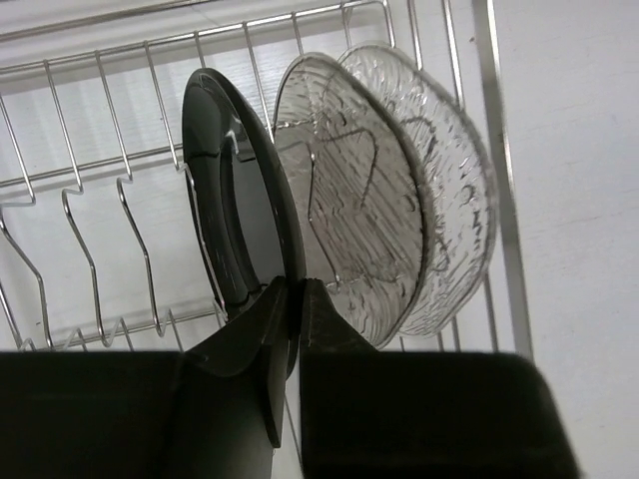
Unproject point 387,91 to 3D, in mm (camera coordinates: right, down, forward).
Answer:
(29, -58, 149)

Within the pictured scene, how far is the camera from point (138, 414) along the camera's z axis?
0.032 m

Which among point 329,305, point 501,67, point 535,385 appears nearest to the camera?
point 535,385

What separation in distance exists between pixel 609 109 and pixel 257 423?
34.3 cm

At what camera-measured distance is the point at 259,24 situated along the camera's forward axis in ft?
0.826

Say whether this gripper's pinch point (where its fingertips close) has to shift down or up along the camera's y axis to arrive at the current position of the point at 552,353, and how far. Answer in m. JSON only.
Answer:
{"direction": "down", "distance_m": 0.074}

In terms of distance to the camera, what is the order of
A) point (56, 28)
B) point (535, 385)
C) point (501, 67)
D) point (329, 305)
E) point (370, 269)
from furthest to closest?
1. point (501, 67)
2. point (56, 28)
3. point (370, 269)
4. point (329, 305)
5. point (535, 385)

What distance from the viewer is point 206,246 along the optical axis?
235mm

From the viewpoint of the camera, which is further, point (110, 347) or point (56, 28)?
point (110, 347)

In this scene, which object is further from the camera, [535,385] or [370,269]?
[370,269]

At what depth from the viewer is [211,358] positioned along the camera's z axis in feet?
0.240

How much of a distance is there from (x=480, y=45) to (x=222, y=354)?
286 millimetres

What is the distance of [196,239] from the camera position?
0.273m

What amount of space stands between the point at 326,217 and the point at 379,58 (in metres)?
0.078

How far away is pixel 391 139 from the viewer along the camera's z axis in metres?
0.145

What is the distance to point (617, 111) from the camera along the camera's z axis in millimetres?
288

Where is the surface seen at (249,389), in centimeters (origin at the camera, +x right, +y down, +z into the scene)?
(-1.0, 2.3, 6.2)

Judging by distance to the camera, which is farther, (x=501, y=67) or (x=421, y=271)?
(x=501, y=67)

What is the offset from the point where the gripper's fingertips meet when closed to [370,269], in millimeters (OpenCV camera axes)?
(32, -4, 31)

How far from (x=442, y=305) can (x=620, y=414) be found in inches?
11.61

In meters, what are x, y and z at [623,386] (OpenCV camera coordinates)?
(0.265, 0.122, 0.330)

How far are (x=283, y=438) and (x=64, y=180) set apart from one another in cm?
24.6

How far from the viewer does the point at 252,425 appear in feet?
0.216

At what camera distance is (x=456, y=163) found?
0.459ft

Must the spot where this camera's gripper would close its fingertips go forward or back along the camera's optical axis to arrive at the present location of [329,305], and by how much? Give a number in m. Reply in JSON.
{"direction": "back", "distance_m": 0.038}

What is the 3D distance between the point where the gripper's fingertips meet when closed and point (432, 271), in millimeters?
54

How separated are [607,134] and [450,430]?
0.349m
